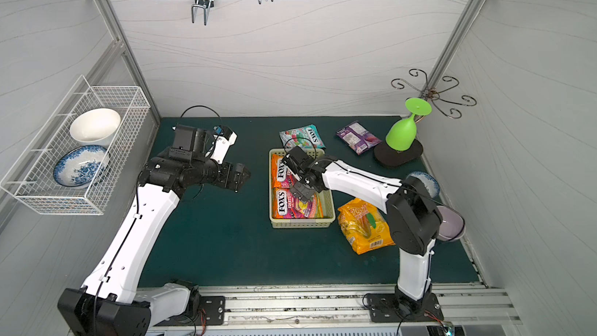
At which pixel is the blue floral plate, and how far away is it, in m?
(79, 167), 0.661 m
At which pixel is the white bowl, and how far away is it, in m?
(95, 125), 0.777 m
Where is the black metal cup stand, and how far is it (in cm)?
(418, 80), 92.2 cm
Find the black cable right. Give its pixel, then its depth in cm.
(397, 327), 66.3 cm
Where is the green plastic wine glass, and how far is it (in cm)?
(401, 136), 87.3 cm
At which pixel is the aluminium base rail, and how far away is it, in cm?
(251, 305), 76.5 cm
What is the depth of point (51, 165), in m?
0.63
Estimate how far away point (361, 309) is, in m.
0.77
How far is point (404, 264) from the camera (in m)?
0.60
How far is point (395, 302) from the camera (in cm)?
74.3
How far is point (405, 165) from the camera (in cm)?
108.0
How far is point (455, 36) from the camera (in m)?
0.96
